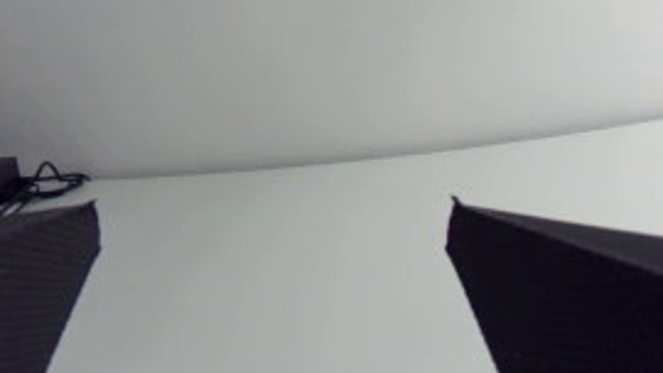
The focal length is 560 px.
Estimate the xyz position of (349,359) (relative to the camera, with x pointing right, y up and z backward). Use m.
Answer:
(0.015, -0.126, -0.392)

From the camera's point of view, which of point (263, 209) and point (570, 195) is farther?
point (263, 209)

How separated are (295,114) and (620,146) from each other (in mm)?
466

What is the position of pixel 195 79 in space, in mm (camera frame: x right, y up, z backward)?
(-194, 150, -769)

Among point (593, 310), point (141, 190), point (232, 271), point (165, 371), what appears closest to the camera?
point (593, 310)

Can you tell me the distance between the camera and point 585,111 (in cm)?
79.4

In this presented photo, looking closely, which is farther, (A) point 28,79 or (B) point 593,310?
(A) point 28,79

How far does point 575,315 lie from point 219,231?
0.571 meters

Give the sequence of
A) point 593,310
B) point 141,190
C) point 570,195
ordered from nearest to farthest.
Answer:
point 593,310 < point 570,195 < point 141,190

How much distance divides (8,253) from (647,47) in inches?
35.39

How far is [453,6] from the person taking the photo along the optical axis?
2.406ft

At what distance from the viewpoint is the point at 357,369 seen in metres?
0.380

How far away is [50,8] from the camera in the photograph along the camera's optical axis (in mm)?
726

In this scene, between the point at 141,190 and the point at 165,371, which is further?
the point at 141,190

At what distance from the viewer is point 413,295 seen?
0.461 metres

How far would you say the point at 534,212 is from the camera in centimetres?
56.7

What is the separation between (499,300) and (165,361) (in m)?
0.356

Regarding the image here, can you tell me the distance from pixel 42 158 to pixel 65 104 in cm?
10.6

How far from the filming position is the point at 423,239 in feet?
1.810

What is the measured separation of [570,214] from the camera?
0.549m

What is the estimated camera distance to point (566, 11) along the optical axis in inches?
28.98

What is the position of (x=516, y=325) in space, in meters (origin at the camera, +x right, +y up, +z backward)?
(0.032, -0.024, -0.090)

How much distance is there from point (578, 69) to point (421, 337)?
548 millimetres
